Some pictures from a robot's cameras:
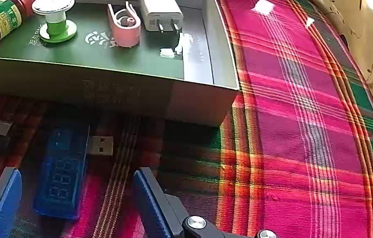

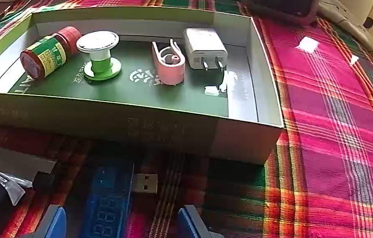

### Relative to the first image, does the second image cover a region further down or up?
up

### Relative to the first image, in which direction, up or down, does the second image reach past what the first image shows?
up

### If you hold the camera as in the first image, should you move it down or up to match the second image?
up

